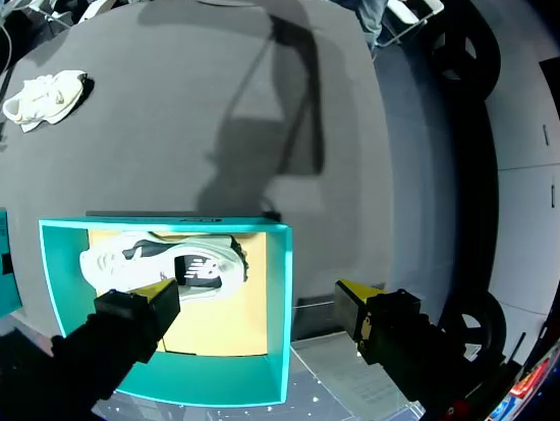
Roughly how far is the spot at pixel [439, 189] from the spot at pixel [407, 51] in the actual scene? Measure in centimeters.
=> Approximately 137.7 centimeters
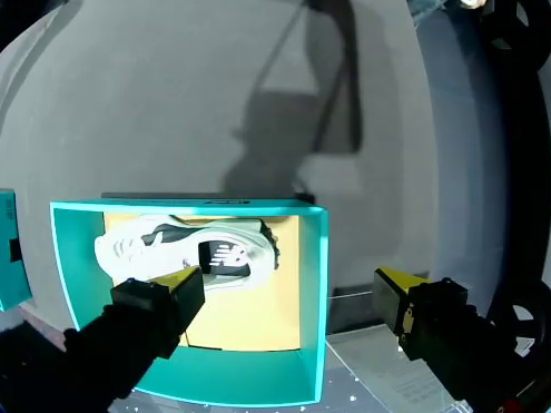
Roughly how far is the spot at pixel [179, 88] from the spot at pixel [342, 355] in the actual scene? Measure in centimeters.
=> Approximately 51.3 centimeters
